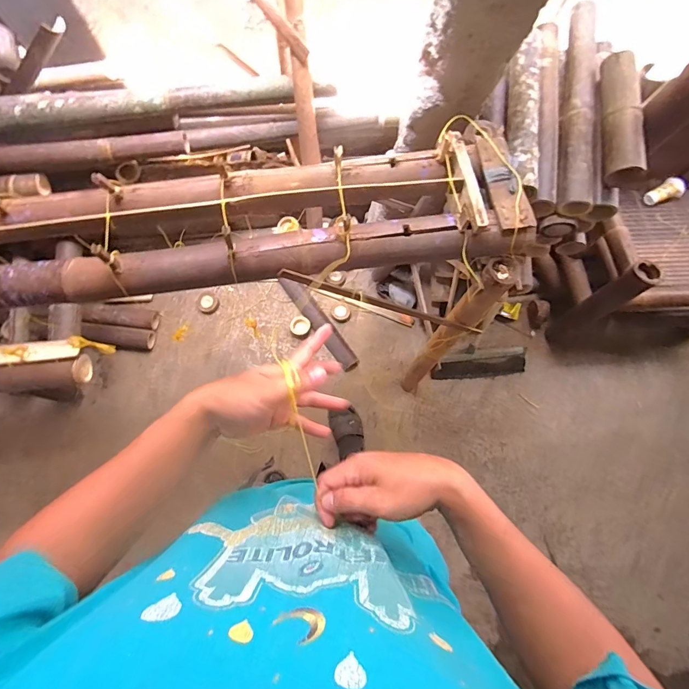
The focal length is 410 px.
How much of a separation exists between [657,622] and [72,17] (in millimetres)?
2743

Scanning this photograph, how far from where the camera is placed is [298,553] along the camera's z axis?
1.200 ft

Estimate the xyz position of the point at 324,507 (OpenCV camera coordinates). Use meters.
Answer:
(-0.021, 0.164, 0.419)

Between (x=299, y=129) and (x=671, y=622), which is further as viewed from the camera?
(x=671, y=622)

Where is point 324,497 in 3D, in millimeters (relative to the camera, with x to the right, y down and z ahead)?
(-22, 155, 421)

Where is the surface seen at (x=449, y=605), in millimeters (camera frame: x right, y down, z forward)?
(91, 228, 375)

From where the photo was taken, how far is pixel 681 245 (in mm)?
1459

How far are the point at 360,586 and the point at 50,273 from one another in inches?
25.06

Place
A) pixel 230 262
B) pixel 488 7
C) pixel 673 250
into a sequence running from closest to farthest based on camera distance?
pixel 230 262 < pixel 488 7 < pixel 673 250

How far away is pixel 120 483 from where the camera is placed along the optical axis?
38.2 cm

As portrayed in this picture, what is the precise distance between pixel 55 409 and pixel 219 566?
59.67 inches

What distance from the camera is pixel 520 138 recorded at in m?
0.88

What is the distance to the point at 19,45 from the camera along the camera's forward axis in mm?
1272

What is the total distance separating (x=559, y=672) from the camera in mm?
357

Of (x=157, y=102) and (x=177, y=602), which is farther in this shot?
(x=157, y=102)

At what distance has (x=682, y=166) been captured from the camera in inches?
57.36

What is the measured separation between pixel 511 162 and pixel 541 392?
3.854ft

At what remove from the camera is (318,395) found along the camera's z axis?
0.47m

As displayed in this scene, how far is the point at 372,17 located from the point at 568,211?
3.097 feet

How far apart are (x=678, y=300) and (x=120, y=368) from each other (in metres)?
2.04

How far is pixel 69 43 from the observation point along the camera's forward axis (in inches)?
50.61

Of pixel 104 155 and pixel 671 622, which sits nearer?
pixel 104 155

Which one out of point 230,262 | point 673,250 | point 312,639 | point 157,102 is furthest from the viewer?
point 673,250
